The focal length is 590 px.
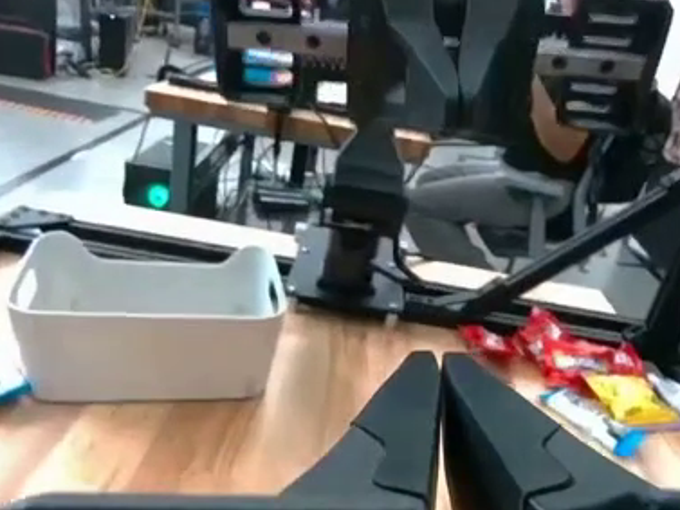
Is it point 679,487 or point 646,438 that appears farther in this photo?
point 646,438

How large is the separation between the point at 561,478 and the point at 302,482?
0.091 ft

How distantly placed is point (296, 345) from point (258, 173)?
2.460 metres

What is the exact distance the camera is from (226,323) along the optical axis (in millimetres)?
436

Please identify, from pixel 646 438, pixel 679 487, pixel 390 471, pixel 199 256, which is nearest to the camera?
pixel 390 471

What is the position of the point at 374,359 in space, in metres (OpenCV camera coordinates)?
(0.034, 0.101, 0.561)

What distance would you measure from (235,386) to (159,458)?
82 millimetres

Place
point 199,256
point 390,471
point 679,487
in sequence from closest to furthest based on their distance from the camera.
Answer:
point 390,471 → point 679,487 → point 199,256

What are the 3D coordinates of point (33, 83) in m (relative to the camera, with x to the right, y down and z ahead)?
(-2.460, -1.377, 4.983)

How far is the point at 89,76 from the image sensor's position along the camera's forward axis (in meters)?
5.523

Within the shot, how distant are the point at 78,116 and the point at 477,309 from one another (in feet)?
14.541

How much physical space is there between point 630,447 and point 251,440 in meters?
0.321

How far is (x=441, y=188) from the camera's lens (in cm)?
209.1

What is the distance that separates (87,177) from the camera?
3.349 meters

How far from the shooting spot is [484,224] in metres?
2.115

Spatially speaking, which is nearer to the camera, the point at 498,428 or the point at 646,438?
the point at 498,428

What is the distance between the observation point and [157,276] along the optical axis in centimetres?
54.4

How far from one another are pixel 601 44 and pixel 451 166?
75.65 inches

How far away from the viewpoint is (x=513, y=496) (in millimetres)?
62

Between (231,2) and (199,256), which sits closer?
(231,2)

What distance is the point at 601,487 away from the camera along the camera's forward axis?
2.25 inches

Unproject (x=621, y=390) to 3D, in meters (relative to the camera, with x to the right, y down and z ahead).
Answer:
(0.274, 0.131, 0.540)

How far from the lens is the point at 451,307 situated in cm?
63.2
